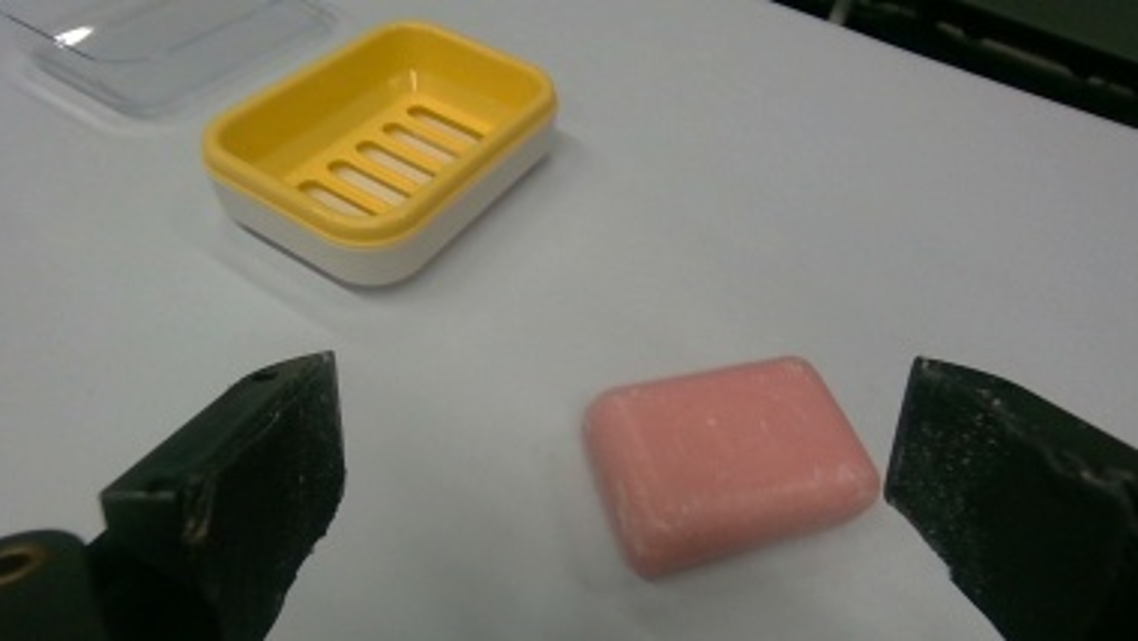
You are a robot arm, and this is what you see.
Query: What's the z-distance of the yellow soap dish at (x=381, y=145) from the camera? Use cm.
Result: Looks like 28.1 cm.
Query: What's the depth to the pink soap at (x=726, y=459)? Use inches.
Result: It's roughly 7.3 in from the lens.
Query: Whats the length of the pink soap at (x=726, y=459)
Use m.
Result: It's 0.079 m long.
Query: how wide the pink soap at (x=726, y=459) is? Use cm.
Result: About 5.3 cm, judging by the image.
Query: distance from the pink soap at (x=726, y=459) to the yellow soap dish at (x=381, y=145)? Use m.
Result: The distance is about 0.197 m.
